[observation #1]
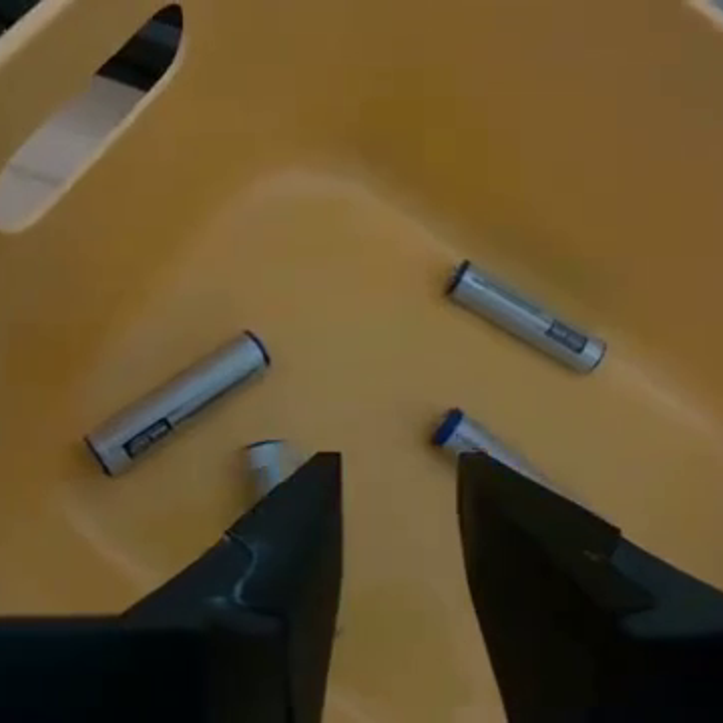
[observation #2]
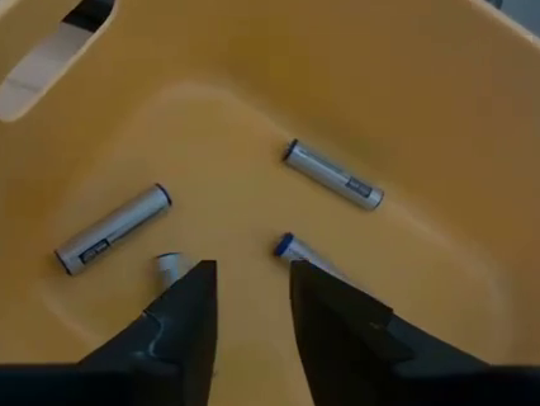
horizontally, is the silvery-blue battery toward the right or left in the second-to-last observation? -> left
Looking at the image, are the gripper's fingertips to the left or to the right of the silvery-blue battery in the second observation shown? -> right
